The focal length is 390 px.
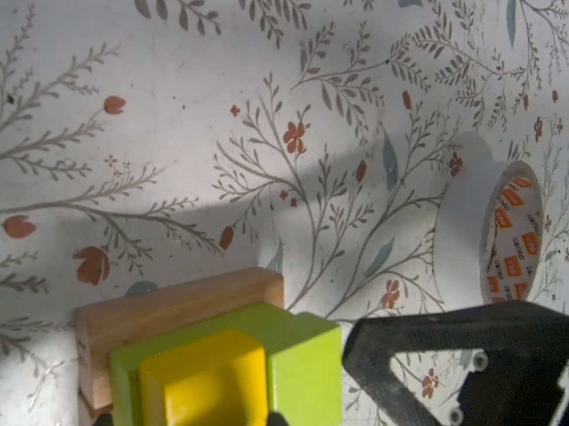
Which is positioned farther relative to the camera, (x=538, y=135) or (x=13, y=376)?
(x=538, y=135)

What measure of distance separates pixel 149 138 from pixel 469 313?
11.7 cm

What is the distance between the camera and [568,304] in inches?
17.72

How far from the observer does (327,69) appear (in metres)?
0.18

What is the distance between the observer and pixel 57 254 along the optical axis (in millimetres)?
104

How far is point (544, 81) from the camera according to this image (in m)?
0.36

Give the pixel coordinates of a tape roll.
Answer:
(488, 231)

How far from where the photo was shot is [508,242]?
1.036ft

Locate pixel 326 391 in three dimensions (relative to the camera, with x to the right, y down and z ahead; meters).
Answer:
(0.011, 0.050, 0.124)

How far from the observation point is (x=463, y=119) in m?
0.27

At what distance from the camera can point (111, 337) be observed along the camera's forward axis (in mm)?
103

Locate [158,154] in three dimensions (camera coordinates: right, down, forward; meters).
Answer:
(-0.043, -0.018, 0.126)

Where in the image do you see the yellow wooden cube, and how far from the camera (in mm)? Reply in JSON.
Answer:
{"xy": [196, 377], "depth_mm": 90}

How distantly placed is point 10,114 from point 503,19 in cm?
31.2

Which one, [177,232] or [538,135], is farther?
[538,135]

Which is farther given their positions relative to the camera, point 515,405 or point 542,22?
point 542,22

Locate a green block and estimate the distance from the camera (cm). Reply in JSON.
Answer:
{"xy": [302, 383], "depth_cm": 11.7}

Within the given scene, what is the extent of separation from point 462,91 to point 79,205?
0.789 ft

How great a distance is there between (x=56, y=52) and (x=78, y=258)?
5.7 cm

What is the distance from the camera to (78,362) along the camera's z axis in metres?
0.11
